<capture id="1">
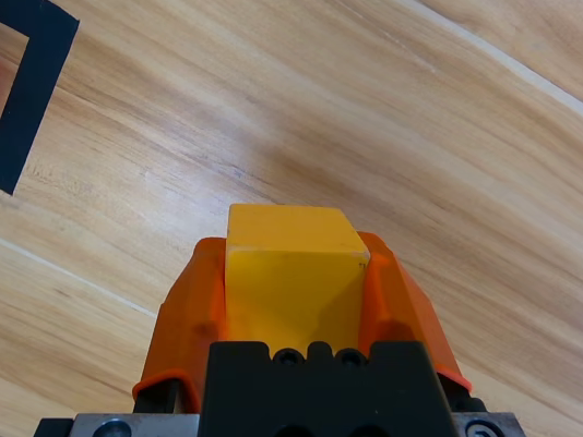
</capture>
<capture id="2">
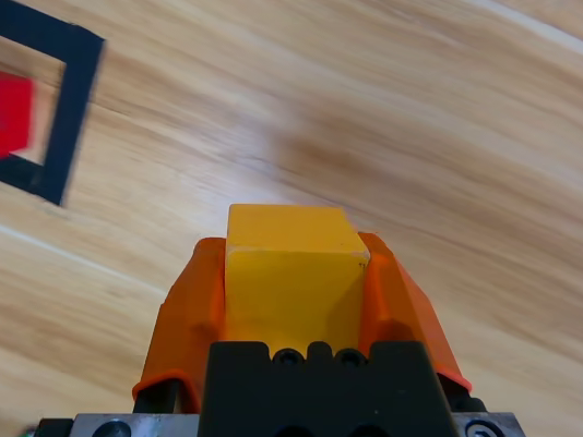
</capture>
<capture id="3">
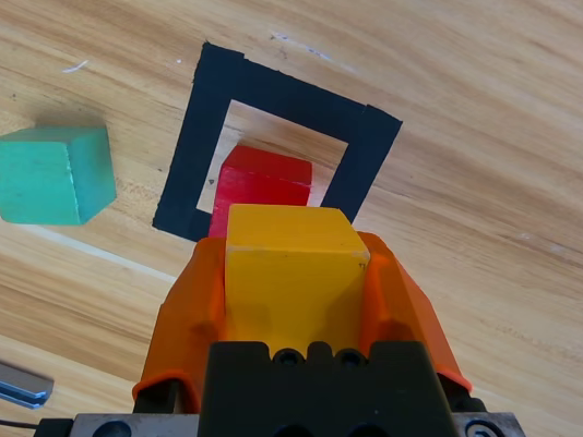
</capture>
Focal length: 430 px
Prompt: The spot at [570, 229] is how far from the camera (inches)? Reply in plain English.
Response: Estimated at 9.0 inches.

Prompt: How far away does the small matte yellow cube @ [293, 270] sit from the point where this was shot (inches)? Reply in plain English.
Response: Close to 4.8 inches.

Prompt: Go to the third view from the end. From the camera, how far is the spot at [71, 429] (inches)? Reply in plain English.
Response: I'd estimate 3.0 inches.

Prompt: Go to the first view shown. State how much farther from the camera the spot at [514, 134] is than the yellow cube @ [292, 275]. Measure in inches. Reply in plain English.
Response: 4.3 inches.

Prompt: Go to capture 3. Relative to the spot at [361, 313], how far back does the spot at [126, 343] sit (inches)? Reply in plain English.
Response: The gap is 5.6 inches.

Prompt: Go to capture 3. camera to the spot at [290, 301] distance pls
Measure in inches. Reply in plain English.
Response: Its depth is about 4.9 inches.

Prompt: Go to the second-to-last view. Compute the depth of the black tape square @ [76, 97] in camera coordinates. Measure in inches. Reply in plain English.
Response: Approximately 9.2 inches.

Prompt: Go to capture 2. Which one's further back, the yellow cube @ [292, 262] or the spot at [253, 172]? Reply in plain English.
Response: The spot at [253, 172] sits farther back.

